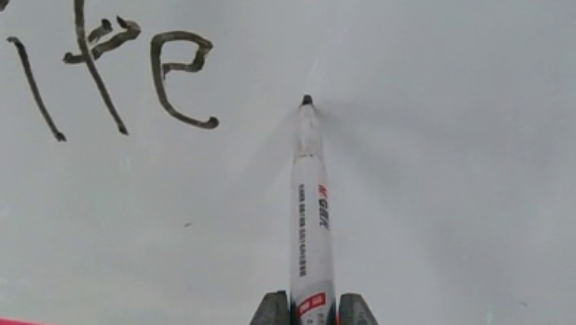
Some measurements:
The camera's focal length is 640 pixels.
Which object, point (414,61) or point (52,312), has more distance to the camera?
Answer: point (52,312)
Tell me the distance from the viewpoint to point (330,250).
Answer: 14.9 cm
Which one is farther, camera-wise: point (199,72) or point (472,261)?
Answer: point (472,261)
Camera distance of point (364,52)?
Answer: 18.5 cm
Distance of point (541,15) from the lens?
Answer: 16.9 cm
